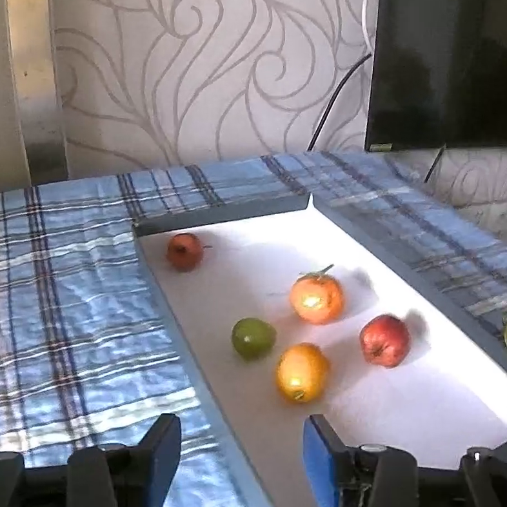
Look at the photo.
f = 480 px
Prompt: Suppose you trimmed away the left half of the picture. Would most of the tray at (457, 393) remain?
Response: yes

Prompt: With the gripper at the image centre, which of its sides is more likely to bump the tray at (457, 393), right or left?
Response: right

